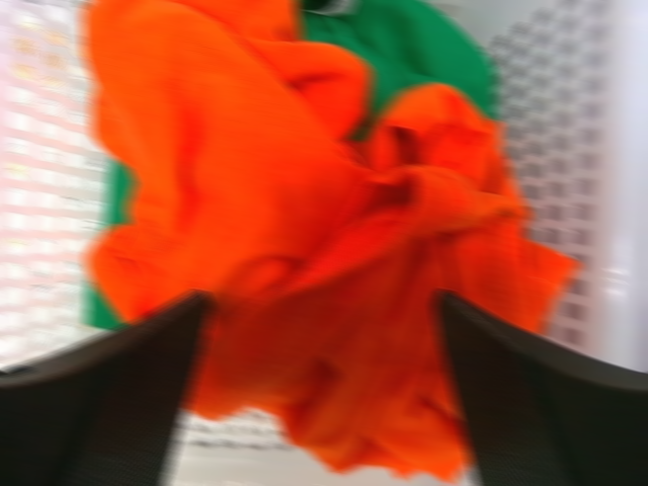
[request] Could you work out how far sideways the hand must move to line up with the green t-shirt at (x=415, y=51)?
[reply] Right: 1.8 in.
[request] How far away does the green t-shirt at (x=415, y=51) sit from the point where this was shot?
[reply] 7.6 in.
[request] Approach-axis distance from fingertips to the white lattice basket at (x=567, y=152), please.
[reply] 2.5 in.
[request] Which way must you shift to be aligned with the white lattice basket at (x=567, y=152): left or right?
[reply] Right.
